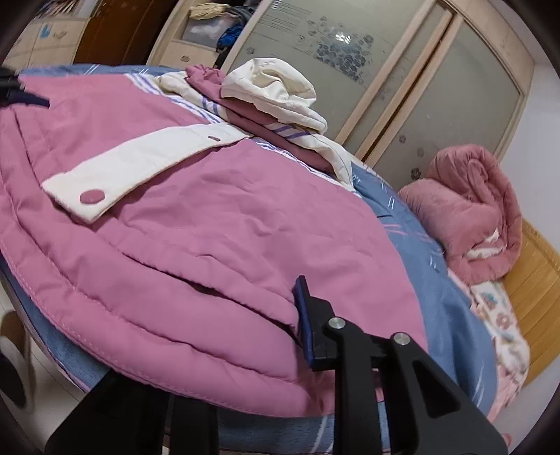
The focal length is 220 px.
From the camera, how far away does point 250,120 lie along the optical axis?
0.34 metres

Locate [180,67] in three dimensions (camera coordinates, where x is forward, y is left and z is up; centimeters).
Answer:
(101.1, 63.1, 105.3)

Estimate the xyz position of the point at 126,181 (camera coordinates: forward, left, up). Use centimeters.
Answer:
(10.5, 9.1, 2.9)

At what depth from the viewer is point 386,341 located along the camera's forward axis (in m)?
0.07

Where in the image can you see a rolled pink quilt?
[473,210]

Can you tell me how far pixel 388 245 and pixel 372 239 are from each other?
31 mm

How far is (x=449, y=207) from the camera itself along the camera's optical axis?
60.4cm

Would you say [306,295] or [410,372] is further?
[306,295]

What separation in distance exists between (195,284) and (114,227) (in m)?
0.05

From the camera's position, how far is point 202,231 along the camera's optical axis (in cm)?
11.9

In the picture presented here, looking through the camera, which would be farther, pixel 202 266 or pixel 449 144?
pixel 449 144

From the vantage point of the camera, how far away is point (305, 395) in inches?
2.62

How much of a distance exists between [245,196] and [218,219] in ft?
0.11

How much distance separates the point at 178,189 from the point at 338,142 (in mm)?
1134

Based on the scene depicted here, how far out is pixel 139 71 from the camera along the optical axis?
431 mm

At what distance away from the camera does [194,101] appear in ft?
1.05

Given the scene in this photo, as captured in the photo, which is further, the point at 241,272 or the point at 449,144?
the point at 449,144

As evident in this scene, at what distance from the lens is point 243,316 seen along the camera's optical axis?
0.08m
